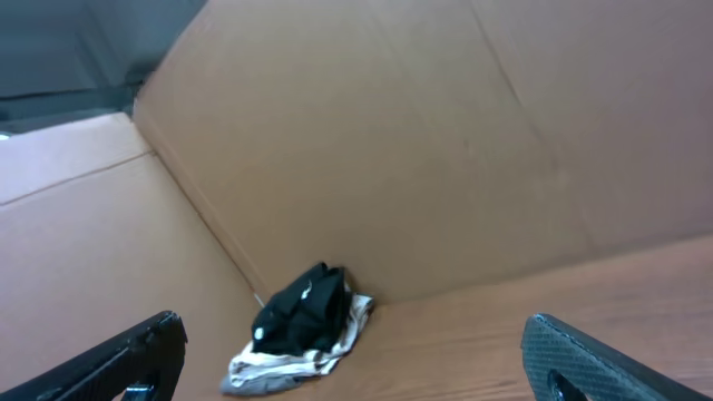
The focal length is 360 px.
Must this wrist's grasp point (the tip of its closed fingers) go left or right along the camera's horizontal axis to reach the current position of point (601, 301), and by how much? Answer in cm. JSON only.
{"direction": "right", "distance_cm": 32.4}

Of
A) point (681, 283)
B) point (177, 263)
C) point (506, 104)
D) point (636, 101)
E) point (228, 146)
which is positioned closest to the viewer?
point (681, 283)

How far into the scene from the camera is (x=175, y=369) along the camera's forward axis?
3.57 inches

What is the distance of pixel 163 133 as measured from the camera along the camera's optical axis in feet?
3.389

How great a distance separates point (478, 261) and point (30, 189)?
1.007 meters

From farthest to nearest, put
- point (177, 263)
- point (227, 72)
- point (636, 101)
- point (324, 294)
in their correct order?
point (177, 263) → point (227, 72) → point (324, 294) → point (636, 101)

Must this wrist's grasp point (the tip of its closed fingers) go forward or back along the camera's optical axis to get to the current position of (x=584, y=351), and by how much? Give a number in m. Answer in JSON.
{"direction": "back", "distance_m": 0.024}

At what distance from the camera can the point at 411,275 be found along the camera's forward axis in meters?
0.780

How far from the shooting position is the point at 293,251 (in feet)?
3.104

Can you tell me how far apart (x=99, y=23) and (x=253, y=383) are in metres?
1.064

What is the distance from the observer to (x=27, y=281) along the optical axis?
783 millimetres

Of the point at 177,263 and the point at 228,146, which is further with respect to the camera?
the point at 177,263

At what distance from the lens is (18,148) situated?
0.839 metres

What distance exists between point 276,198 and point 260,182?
2.40 inches

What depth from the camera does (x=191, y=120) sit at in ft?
3.119

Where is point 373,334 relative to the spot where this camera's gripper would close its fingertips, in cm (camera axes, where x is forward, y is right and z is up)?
(63.3, 4.1, -23.9)

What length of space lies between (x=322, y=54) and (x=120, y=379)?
0.687 meters

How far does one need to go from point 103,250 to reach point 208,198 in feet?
0.943

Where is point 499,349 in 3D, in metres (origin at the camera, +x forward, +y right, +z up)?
(0.488, 0.199, -0.204)

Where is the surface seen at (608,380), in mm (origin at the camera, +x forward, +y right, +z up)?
(64, 46, -33)

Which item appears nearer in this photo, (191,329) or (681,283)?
(681,283)

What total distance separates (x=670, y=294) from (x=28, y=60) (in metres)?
1.459

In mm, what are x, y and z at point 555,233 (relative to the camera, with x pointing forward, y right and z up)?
(597, 335, -57)

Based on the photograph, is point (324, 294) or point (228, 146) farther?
point (228, 146)

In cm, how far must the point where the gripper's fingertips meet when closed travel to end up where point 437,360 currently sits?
50.3

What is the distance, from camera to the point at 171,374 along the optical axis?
8.8 centimetres

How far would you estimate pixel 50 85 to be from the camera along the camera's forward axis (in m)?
1.017
